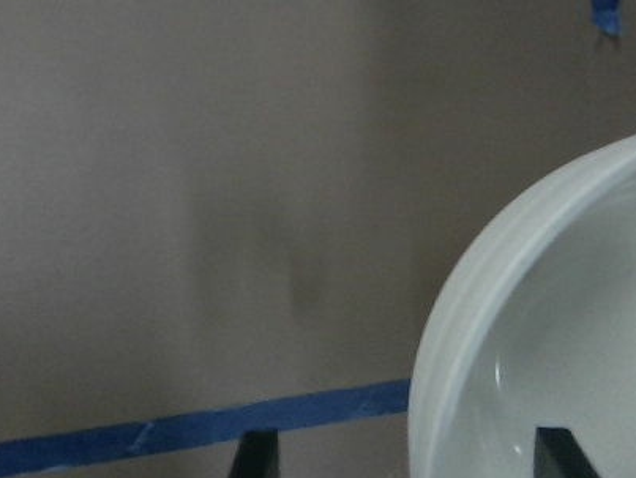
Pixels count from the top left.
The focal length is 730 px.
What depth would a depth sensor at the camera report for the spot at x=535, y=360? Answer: Approximately 0.213 m.
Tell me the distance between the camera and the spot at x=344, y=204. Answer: The camera is 0.198 m from the spot at x=344, y=204.
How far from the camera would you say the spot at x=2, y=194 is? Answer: Maybe 0.183 m.
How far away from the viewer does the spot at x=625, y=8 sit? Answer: The depth is 0.199 m.
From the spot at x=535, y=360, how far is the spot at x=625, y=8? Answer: About 0.103 m, straight-line.
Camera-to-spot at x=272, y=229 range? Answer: 0.196 m from the camera.
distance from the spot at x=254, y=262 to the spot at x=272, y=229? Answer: That's roughly 0.010 m.
